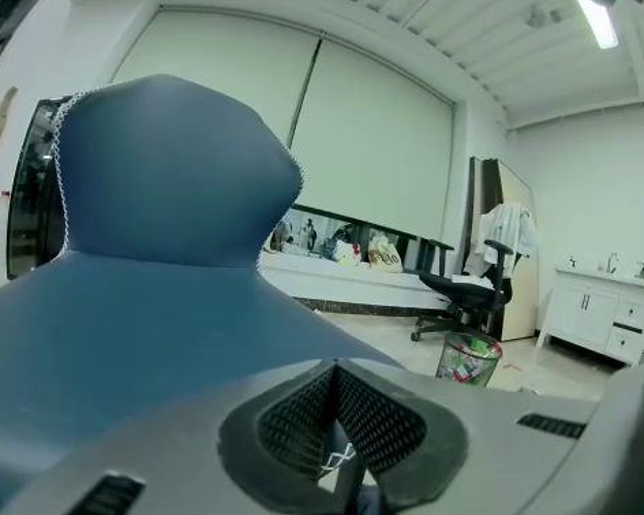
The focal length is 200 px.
please estimate depth for the office chair near (470, 293)
Answer:
Approximately 1.11 m.
Kindly provide the distance between the spot at pixel (377, 249) and the office chair near (470, 293).
Answer:
Roughly 0.93 m in a straight line.
Report the depth value at the spot at pixel (377, 249).
Answer:
The camera is 1.89 m from the spot at pixel (377, 249).
What depth does the camera see the spot at pixel (321, 230) at?
Answer:
1.86 m or so.
